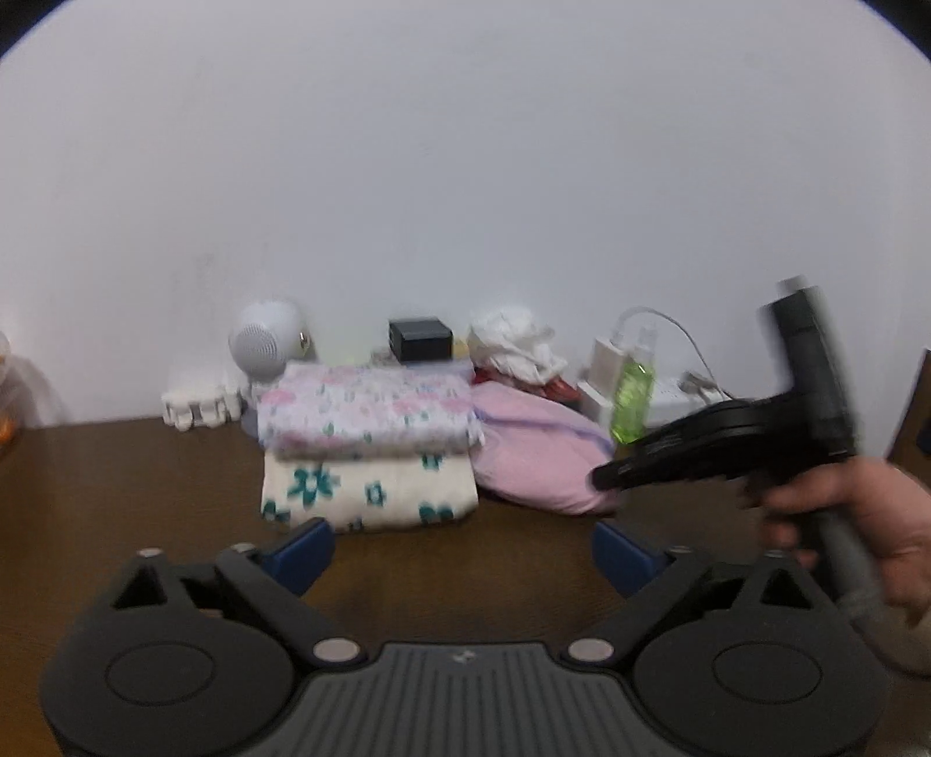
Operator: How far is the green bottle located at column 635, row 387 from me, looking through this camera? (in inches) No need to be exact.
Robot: Approximately 16 inches.
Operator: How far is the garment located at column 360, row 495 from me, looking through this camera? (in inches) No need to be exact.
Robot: Approximately 11 inches.
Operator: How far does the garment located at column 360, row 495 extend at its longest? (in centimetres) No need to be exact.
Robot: Approximately 14 centimetres.
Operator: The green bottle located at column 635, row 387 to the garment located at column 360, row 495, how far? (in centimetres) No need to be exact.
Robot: ~28 centimetres
